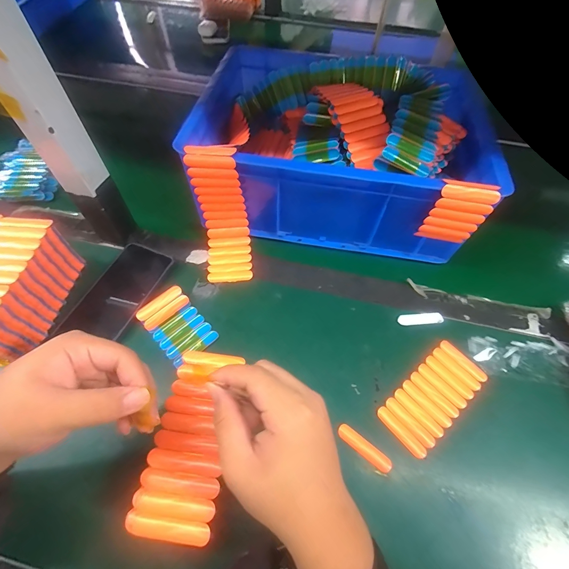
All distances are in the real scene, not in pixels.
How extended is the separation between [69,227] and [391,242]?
1.642ft

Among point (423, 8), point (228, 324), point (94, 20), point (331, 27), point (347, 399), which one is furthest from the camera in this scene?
point (423, 8)

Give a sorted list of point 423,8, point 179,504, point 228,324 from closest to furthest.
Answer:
1. point 179,504
2. point 228,324
3. point 423,8

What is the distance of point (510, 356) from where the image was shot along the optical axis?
388 mm

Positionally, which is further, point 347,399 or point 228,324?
point 228,324

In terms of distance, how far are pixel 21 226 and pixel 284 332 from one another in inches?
13.67

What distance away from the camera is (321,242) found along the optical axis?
480mm

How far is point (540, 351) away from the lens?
39.3 centimetres

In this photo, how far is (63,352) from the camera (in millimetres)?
217

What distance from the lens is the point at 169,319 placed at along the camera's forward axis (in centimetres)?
40.5

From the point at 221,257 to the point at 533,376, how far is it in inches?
17.09

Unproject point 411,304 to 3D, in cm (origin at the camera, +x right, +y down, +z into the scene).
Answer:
(17.6, 2.8, 42.6)

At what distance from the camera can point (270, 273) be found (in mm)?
448

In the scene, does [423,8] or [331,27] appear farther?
[423,8]

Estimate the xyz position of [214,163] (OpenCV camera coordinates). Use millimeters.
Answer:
(-83, -146, 370)

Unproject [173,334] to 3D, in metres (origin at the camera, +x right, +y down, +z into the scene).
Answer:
(-0.143, 0.065, 0.395)

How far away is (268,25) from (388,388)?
1.16 metres

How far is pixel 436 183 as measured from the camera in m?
0.35

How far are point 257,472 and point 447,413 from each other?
26.2 cm

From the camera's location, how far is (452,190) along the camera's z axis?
348 millimetres

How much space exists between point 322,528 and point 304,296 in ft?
0.89

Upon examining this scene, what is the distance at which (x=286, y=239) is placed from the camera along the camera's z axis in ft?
1.58
